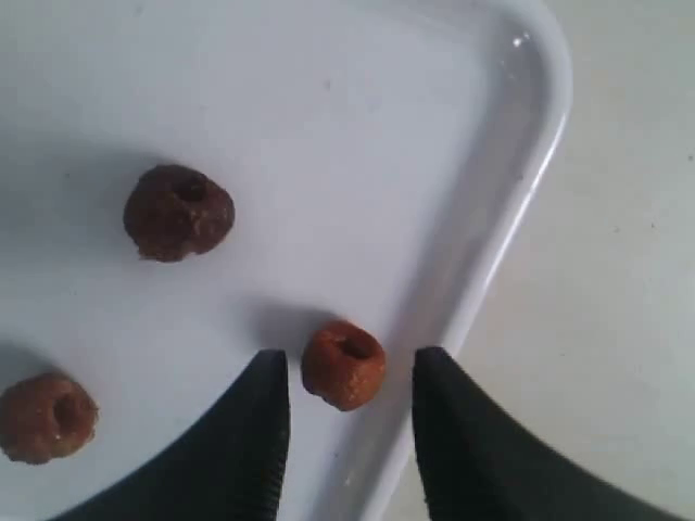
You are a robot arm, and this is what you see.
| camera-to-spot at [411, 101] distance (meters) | 0.153 |
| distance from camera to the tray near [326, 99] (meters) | 0.152 |
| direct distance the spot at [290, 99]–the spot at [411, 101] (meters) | 0.034 |
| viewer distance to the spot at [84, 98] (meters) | 0.148 |
